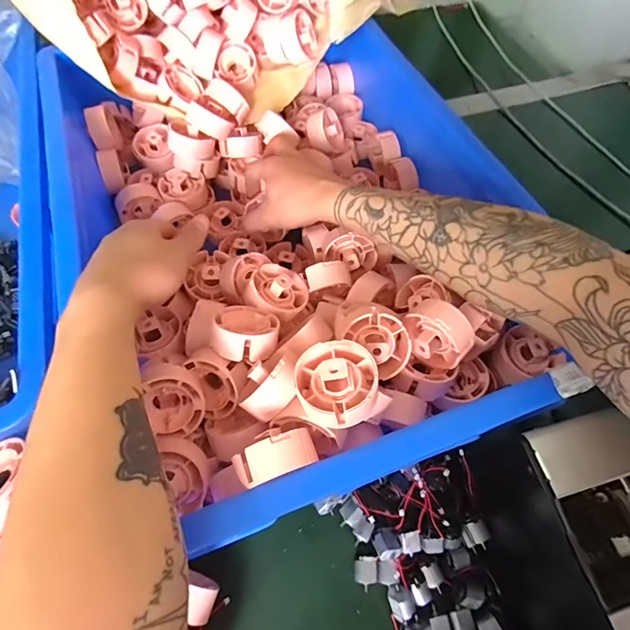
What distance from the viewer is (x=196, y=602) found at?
0.306 metres

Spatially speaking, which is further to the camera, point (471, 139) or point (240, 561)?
point (471, 139)

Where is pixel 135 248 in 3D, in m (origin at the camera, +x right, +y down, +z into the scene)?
(-0.132, -0.049, 0.303)

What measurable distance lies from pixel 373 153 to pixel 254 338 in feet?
1.141

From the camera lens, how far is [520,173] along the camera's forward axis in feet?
2.158

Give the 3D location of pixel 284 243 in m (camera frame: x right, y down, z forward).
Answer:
(-0.035, -0.083, 0.480)

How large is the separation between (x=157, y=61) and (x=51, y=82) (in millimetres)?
122

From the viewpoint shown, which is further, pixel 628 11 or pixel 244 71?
pixel 628 11

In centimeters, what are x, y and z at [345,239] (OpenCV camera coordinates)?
(3.1, -7.7, 41.5)

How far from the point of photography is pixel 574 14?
880 mm

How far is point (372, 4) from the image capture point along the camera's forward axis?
48.2cm

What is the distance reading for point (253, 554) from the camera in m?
0.359

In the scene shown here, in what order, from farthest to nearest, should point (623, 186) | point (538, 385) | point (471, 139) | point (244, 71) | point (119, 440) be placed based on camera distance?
1. point (623, 186)
2. point (244, 71)
3. point (471, 139)
4. point (538, 385)
5. point (119, 440)

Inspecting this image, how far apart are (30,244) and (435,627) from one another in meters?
0.463

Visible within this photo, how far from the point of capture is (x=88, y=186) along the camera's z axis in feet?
1.467

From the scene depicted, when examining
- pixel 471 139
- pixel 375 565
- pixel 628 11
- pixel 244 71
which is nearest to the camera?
pixel 375 565

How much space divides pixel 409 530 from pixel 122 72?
1.826ft

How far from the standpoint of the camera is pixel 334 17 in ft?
1.620

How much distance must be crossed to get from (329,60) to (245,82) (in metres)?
0.170

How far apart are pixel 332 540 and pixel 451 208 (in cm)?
29.8

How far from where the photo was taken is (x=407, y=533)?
0.344 m

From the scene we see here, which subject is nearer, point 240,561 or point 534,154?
point 240,561

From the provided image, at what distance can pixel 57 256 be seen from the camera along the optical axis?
1.152 ft
